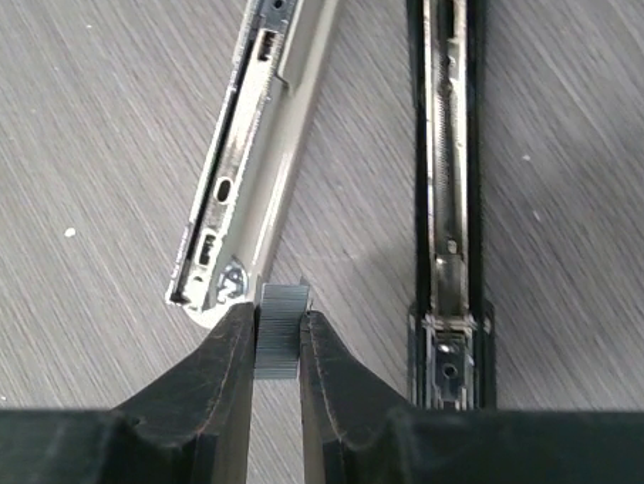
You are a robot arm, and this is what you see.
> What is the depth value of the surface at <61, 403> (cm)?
about 26.7 centimeters
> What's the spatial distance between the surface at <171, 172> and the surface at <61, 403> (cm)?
about 12.9 centimeters
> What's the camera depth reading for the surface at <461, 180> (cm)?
about 19.0 centimeters
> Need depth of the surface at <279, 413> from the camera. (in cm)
about 23.9 centimeters
